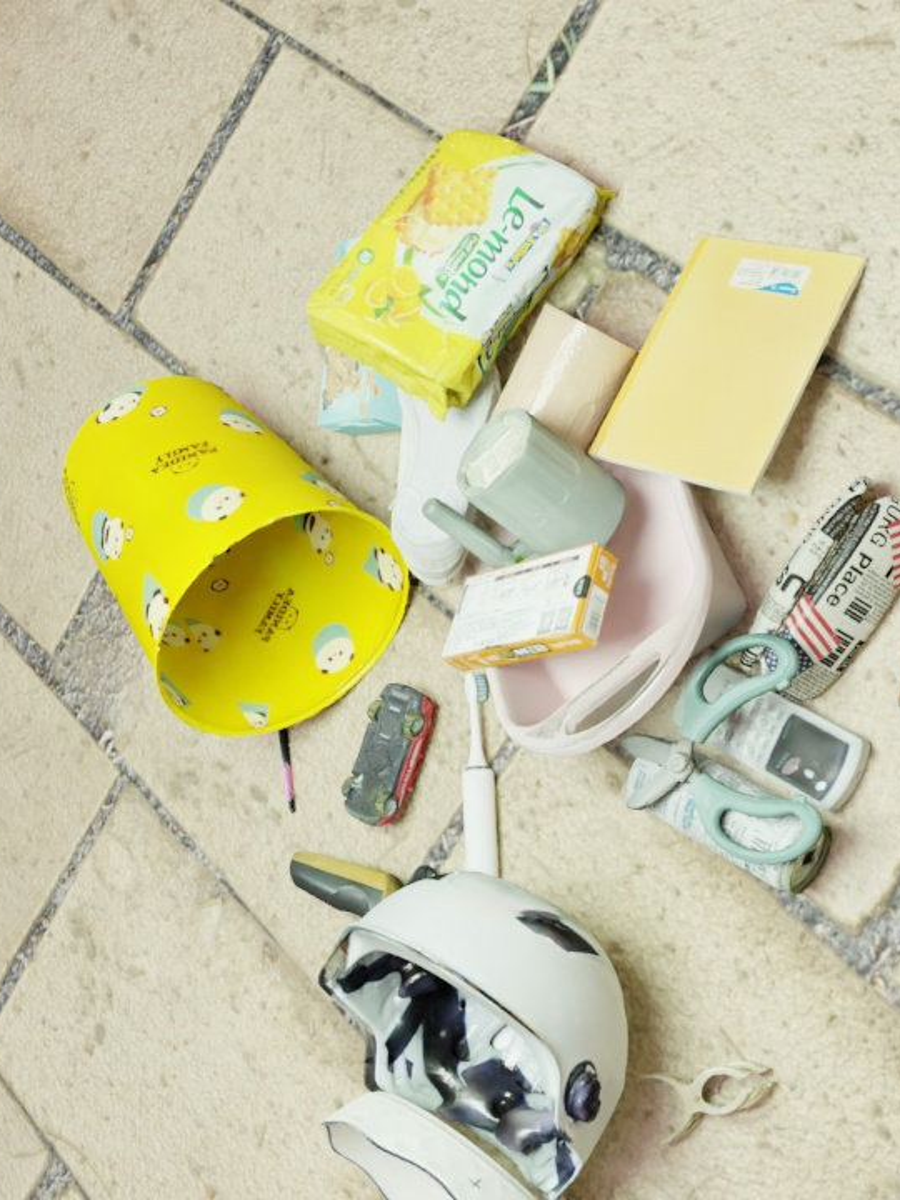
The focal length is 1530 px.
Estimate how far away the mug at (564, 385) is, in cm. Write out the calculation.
Opposite edges: (552, 306), (497, 418)
True span across the view ≈ 10.0 cm
Apparent span = √((552 − 497)² + (418 − 306)²) = 125 px
Distance from the camera = focal length × true span ÷ apparent span = 1530 × 10.0 ÷ 125 = 122.4 cm
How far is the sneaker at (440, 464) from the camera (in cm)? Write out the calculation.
Opposite edges: (497, 370), (427, 585)
True span across the view ≈ 18.9 cm
Apparent span = √((497 − 427)² + (585 − 370)²) = 226 px
Distance from the camera = focal length × true span ÷ apparent span = 1530 × 18.9 ÷ 226 = 128.0 cm
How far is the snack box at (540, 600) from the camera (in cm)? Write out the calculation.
Opposite edges: (452, 624), (610, 591)
True span across the view ≈ 12.2 cm
Apparent span = √((610 − 452)² + (624 − 591)²) = 161 px
Distance from the camera = focal length × true span ÷ apparent span = 1530 × 12.2 ÷ 161 = 115.9 cm
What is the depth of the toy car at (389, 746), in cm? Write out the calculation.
Opposite edges: (412, 686), (364, 822)
True span across the view ≈ 12.1 cm
Apparent span = √((412 − 364)² + (822 − 686)²) = 144 px
Distance from the camera = focal length × true span ÷ apparent span = 1530 × 12.1 ÷ 144 = 128.6 cm
